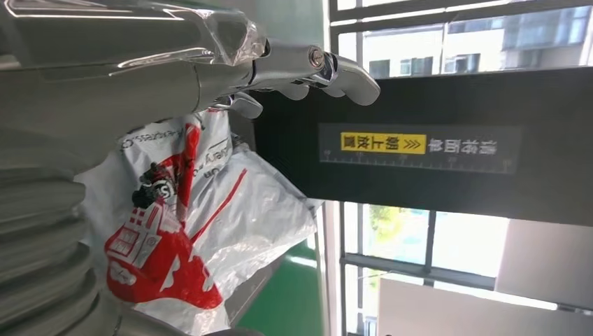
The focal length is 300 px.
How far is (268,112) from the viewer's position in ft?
1.28

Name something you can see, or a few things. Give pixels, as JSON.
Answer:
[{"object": "bag", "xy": [210, 232]}]
